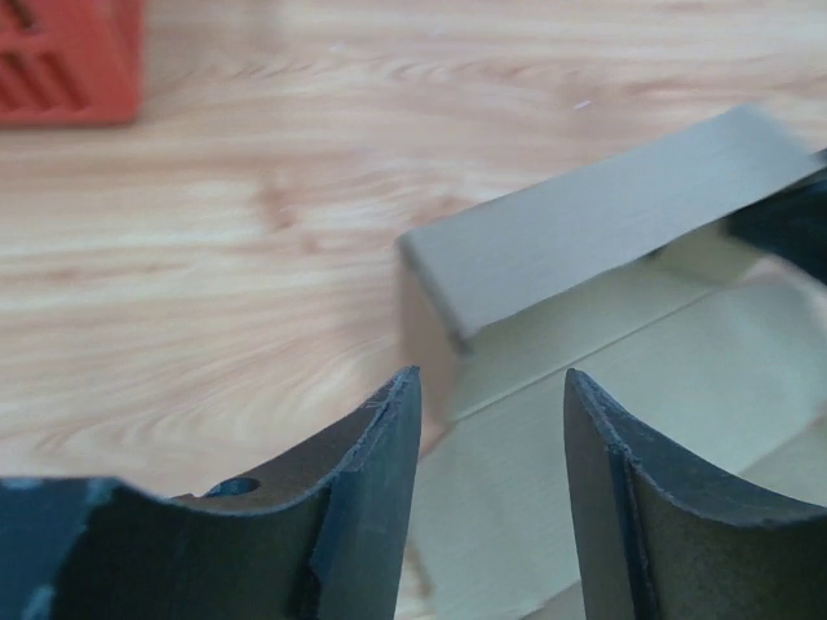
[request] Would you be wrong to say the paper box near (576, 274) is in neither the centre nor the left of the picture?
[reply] no
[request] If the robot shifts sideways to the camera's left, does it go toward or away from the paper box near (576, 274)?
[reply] away from
